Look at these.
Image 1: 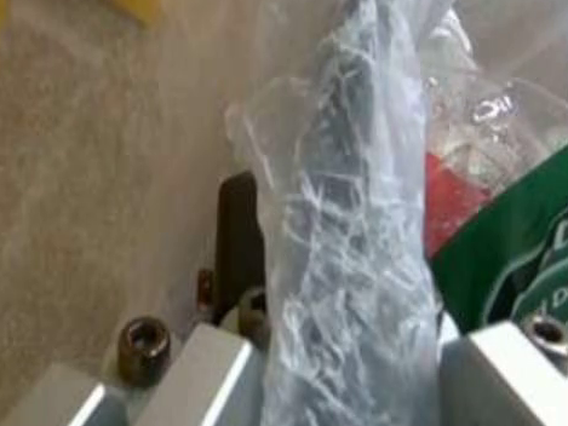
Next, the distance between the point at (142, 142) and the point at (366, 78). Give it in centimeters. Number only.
47.1
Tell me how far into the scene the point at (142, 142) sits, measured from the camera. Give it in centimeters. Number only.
55.2
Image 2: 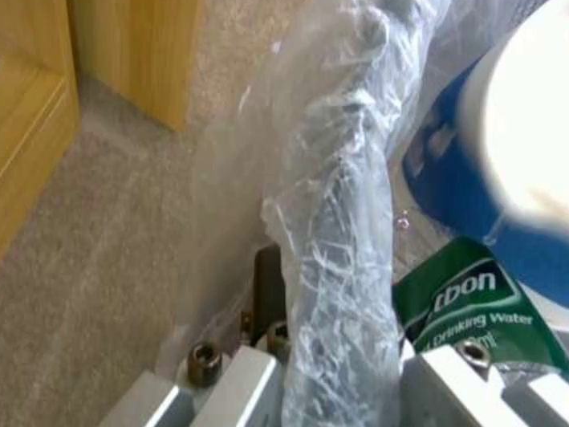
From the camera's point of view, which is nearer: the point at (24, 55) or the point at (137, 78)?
point at (24, 55)
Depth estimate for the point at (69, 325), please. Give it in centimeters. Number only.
45.0
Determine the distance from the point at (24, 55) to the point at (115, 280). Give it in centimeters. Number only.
22.6
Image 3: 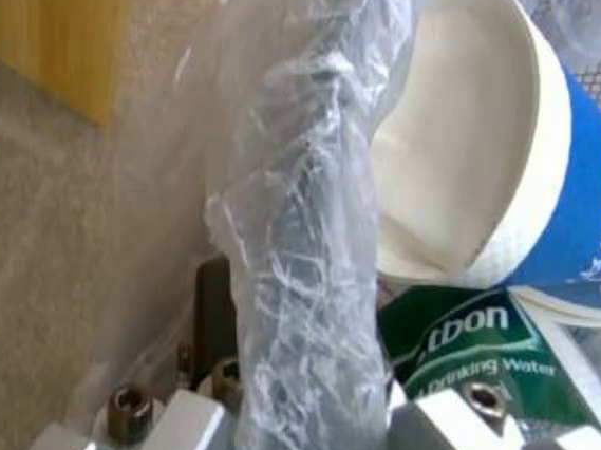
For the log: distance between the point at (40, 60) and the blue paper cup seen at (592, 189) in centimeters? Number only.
54.6
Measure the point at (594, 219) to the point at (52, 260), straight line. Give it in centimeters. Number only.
48.9
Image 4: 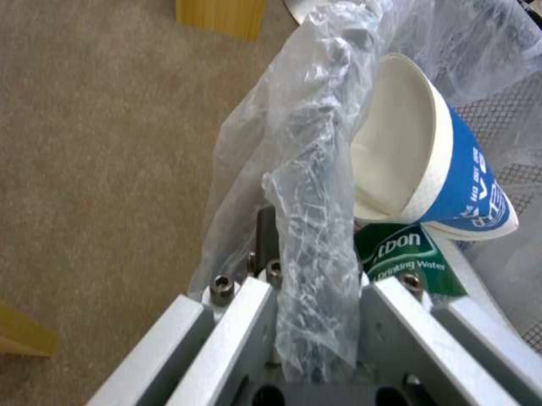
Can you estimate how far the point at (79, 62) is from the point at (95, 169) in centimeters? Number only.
25.3
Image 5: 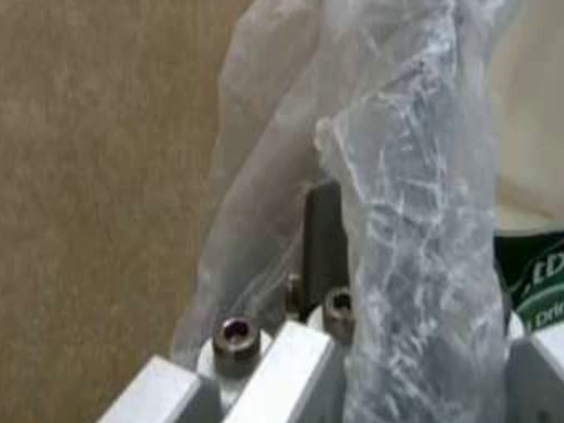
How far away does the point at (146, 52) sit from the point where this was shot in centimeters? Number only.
63.5
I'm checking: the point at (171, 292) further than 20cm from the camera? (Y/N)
Y
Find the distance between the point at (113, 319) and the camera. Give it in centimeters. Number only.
51.7
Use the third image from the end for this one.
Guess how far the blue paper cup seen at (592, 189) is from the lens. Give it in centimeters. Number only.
12.7
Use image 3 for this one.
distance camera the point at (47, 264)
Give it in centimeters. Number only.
49.2
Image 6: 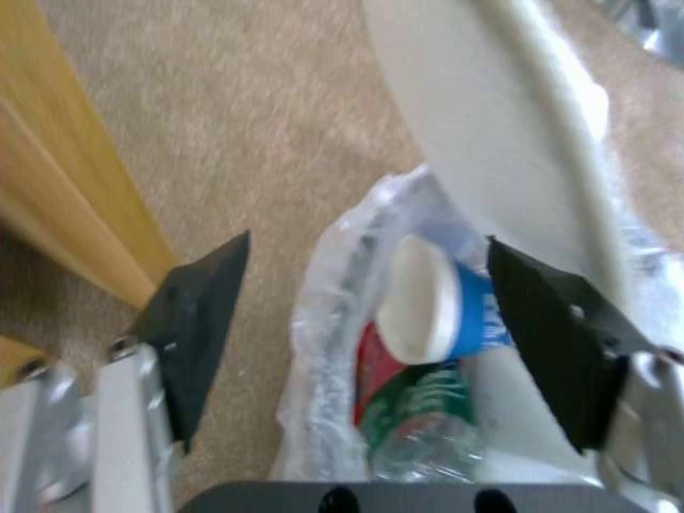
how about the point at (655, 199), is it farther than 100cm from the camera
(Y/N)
N
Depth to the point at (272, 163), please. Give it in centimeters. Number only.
47.6
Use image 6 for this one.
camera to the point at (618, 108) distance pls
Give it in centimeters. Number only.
66.1
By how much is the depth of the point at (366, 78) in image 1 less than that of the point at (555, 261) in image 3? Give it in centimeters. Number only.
2.4
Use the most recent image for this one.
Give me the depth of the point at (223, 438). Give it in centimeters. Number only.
36.9
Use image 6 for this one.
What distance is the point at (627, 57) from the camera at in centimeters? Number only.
70.6
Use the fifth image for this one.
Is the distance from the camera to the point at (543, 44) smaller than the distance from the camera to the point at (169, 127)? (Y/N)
Y
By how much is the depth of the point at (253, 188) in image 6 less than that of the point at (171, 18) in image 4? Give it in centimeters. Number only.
31.7
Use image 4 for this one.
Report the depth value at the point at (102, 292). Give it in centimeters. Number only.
46.5
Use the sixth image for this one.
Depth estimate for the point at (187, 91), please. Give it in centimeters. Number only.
49.0
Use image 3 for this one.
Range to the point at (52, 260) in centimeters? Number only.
49.7
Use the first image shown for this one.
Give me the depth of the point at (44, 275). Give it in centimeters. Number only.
48.5
